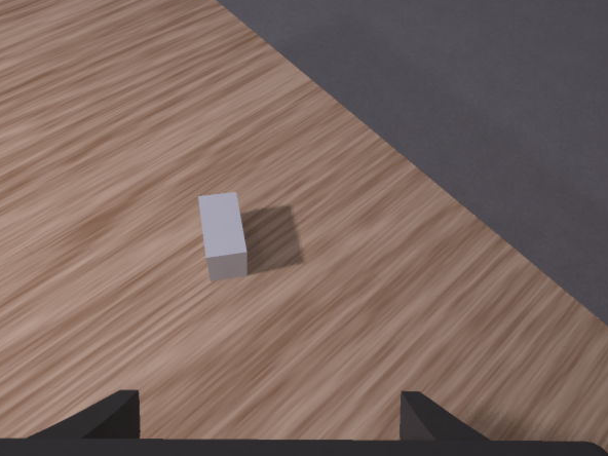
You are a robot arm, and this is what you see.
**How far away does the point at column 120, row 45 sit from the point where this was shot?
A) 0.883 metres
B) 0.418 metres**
B

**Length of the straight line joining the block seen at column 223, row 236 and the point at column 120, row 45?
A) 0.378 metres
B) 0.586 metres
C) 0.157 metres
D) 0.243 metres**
D

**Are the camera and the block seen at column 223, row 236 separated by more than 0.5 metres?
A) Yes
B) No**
B

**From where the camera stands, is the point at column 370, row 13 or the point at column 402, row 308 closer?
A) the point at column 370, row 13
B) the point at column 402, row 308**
B

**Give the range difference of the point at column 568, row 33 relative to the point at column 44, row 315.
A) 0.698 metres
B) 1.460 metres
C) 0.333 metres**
B

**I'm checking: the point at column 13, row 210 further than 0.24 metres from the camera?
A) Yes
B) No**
A

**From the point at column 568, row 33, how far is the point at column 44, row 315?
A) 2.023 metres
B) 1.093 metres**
A

